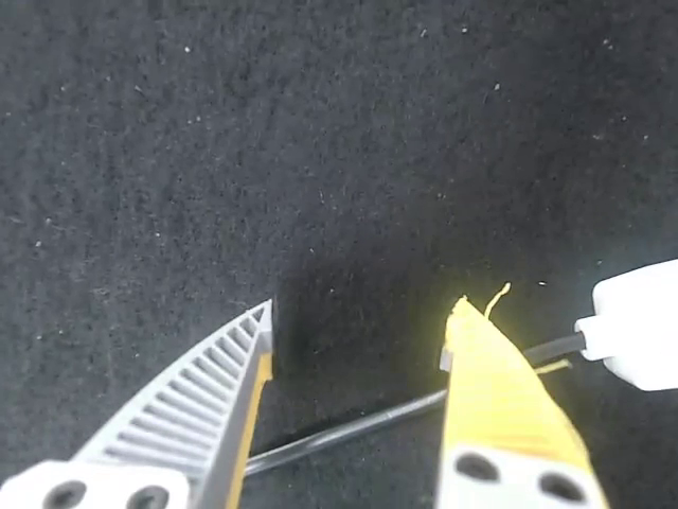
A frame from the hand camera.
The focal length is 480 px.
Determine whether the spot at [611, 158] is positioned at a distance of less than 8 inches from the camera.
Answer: Yes.
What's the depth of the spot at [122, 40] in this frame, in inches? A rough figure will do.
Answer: 5 inches.
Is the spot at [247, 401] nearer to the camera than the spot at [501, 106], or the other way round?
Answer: The spot at [247, 401].
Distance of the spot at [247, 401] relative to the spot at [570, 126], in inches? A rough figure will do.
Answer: 4 inches.
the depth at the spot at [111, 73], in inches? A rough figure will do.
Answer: 5 inches.
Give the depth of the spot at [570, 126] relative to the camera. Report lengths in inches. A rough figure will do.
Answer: 5 inches.
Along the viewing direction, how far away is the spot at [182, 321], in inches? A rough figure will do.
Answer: 5 inches.
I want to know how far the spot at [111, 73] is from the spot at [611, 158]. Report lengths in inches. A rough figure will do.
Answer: 6 inches.
